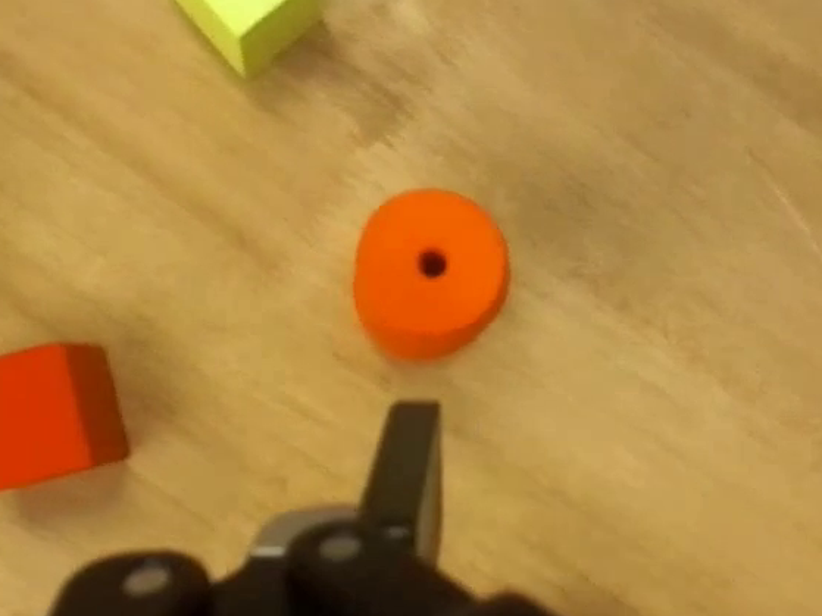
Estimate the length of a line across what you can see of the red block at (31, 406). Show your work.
Physical span ≈ 3.3 cm
Edges: (18, 350), (49, 480)
Span in the image = √((49 − 18)² + (480 − 350)²) = 134 px
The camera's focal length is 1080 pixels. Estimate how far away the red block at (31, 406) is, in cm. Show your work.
Depth = focal length × physical span ÷ span in the image = 1080 × 3.3 ÷ 134 = 26.6 cm
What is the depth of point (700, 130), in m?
0.31
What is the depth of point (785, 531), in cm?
30.2
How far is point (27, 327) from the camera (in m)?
0.30
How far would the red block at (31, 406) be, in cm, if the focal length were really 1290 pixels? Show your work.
Depth = focal length × physical span ÷ span in the image = 1290 × 3.3 ÷ 134 = 31.8 cm
